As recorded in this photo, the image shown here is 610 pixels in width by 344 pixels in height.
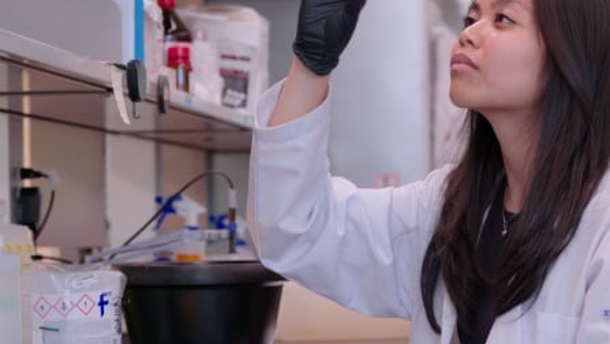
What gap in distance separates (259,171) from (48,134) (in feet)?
2.98

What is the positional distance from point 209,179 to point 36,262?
1.84 metres

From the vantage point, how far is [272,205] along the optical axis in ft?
6.10

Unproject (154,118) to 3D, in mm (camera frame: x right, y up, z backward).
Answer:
(-295, 106, -2399)

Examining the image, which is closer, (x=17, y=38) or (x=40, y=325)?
(x=17, y=38)

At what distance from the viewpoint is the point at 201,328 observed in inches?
75.2

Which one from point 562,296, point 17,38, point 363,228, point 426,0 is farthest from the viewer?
point 426,0

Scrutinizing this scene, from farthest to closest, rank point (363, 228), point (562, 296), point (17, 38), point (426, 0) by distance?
point (426, 0), point (363, 228), point (562, 296), point (17, 38)

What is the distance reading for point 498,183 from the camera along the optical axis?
199 cm

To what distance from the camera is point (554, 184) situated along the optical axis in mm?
1767

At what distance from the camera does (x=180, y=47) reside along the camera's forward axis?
2.30 m

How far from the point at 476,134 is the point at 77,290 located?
2.39ft

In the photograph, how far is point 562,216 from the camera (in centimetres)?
172

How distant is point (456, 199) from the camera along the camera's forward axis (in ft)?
6.39

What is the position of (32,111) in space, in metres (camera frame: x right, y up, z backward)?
(-0.51, 0.11, -2.29)

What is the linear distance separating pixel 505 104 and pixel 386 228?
315 millimetres

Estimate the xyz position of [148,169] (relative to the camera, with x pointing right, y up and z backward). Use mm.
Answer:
(-414, 6, -3224)

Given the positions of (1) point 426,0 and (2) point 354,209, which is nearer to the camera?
(2) point 354,209

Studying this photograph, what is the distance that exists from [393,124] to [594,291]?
2.16 m

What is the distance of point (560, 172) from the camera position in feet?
5.82

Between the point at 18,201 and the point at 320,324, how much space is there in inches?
36.3

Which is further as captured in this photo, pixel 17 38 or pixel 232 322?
pixel 232 322

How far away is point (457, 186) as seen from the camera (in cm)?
197
